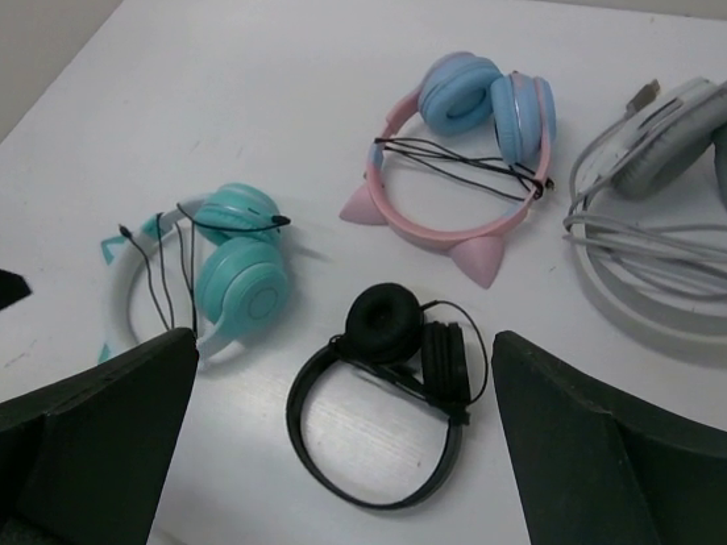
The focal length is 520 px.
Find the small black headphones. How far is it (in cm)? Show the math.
Location: (386, 328)
Endpoints: (343, 498), (422, 305)
Apparent size = sqrt((422 - 343)^2 + (498 - 305)^2) = 209 px
Real size: about 16.5 cm
Depth = focal length * real size / apparent size = 520 * 16.5 / 209 = 41.1 cm
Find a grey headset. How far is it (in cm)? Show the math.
Location: (661, 134)
Endpoints: (667, 94), (667, 348)
Apparent size = 348 - 94 = 254 px
Real size: about 20.4 cm
Depth = focal length * real size / apparent size = 520 * 20.4 / 254 = 41.8 cm
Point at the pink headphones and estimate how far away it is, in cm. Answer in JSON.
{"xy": [462, 88], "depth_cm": 49.7}
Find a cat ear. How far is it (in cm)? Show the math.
Location: (477, 256)
Endpoints: (465, 273), (496, 237)
Apparent size = sqrt((496 - 465)^2 + (273 - 237)^2) = 48 px
Real size: about 4.3 cm
Depth = focal length * real size / apparent size = 520 * 4.3 / 48 = 46.6 cm
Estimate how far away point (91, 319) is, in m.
0.546
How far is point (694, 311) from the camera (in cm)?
42.1
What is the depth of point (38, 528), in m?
0.078
